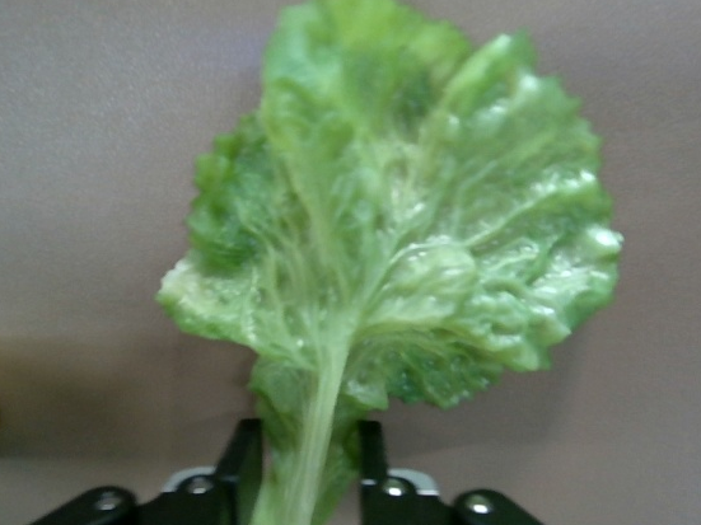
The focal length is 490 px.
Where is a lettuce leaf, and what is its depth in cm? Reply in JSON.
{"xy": [400, 234], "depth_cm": 11.5}
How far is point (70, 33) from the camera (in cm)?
13.0
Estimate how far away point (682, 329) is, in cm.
15.2
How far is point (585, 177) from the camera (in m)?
0.114
